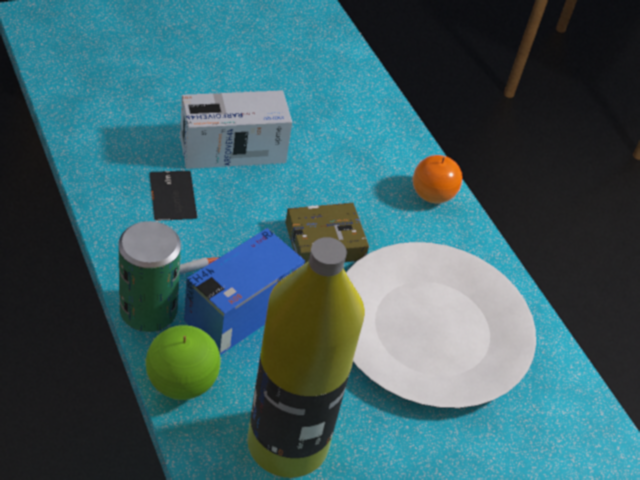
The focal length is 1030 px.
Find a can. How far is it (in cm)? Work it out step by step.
Pixel: (149, 276)
Endpoints: (119, 276), (178, 276)
Apparent span = 178 - 119 = 59 px
Actual span ~ 6.3 cm
Distance = focal length * actual span / apparent span = 1030 * 6.3 / 59 = 110.0 cm
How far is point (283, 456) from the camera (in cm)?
104.0
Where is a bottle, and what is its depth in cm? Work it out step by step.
Pixel: (305, 363)
Endpoints: (261, 346), (350, 368)
Apparent span = sqrt((350 - 261)**2 + (368 - 346)**2) = 92 px
Actual span ~ 8.5 cm
Distance = focal length * actual span / apparent span = 1030 * 8.5 / 92 = 95.2 cm
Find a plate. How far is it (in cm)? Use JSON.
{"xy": [441, 325], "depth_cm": 122.7}
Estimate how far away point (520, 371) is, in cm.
118.0
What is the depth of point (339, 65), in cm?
153.5
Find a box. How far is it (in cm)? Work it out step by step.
Pixel: (234, 129)
Endpoints: (180, 131), (291, 127)
Apparent span = sqrt((291 - 180)**2 + (131 - 127)**2) = 111 px
Actual span ~ 14.4 cm
Distance = focal length * actual span / apparent span = 1030 * 14.4 / 111 = 133.6 cm
